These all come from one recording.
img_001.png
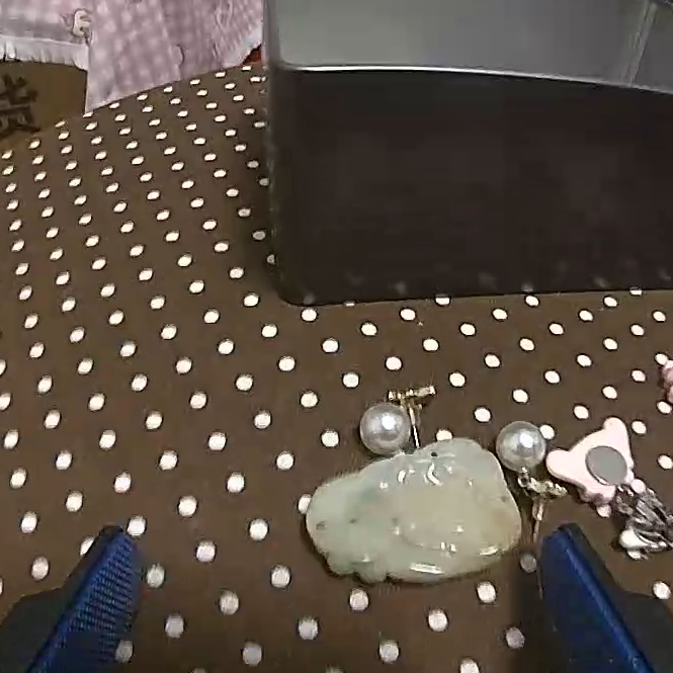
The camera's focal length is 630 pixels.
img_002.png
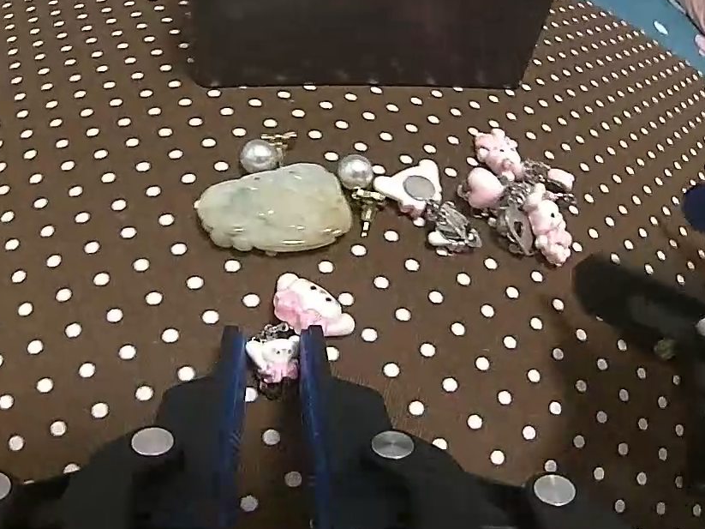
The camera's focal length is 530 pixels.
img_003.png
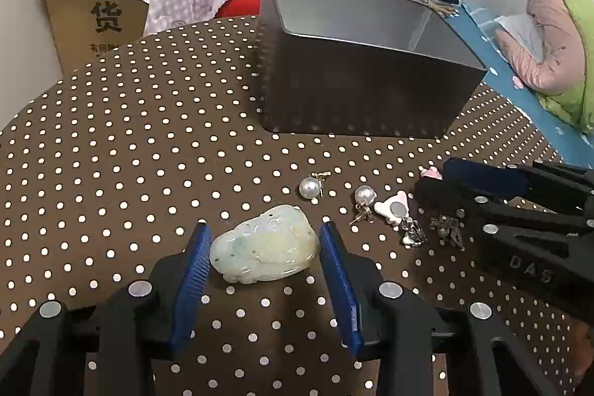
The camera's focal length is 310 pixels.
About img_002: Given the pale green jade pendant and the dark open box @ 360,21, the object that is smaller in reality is the pale green jade pendant.
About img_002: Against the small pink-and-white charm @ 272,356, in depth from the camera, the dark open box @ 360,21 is farther.
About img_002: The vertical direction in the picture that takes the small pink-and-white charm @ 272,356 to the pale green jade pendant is up.
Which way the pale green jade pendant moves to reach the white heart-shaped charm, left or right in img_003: right.
